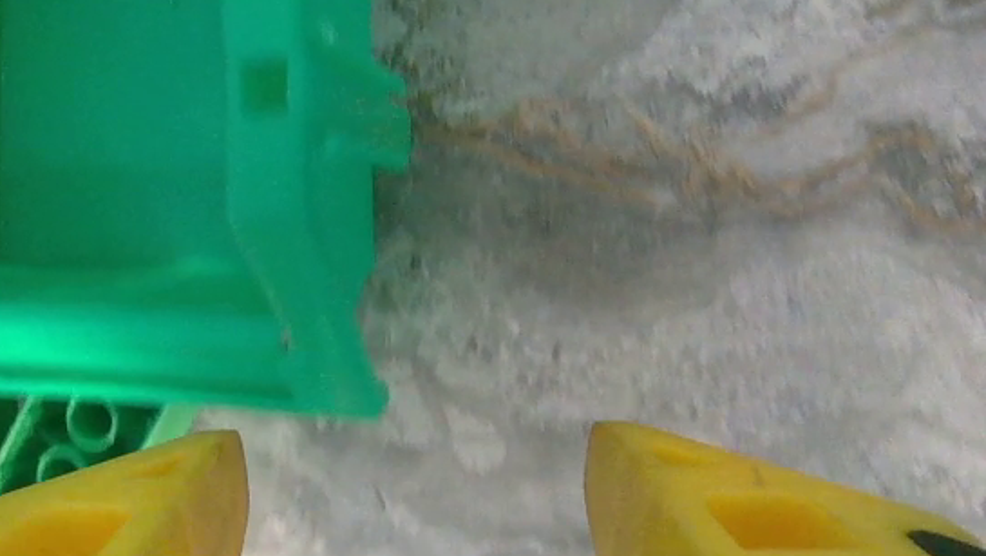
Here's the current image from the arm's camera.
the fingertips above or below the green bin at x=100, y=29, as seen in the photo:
below
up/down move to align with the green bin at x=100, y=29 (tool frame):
3.4 cm up
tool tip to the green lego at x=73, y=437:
10.2 cm
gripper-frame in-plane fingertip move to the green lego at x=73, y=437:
7.7 cm to the left and 4.5 cm down
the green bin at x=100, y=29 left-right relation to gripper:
left
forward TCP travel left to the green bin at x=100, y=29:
10.5 cm
